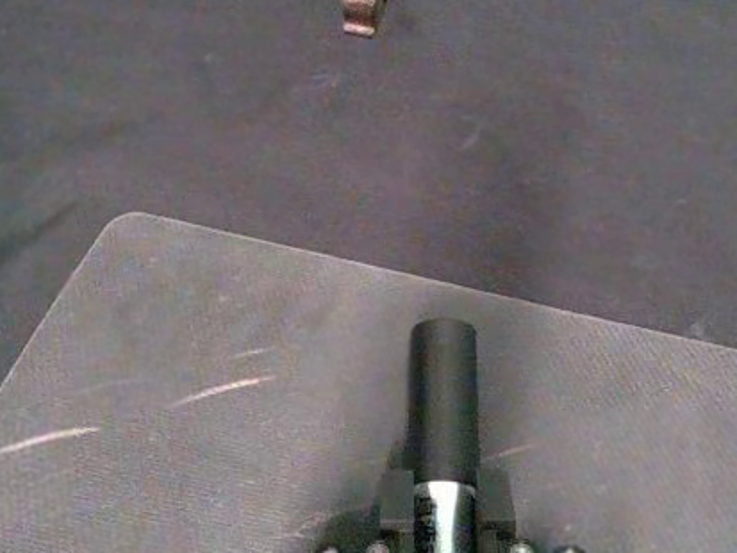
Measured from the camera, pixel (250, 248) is 9 inches away.
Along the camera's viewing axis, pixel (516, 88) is 11 inches out.
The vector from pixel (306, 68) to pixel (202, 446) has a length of 6 inches.
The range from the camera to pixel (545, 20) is 12 inches.
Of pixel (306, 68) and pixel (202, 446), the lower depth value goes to pixel (202, 446).
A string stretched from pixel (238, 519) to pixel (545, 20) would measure 9 inches.
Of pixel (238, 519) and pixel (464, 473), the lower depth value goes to pixel (464, 473).
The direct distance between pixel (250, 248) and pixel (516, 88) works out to 5 inches.
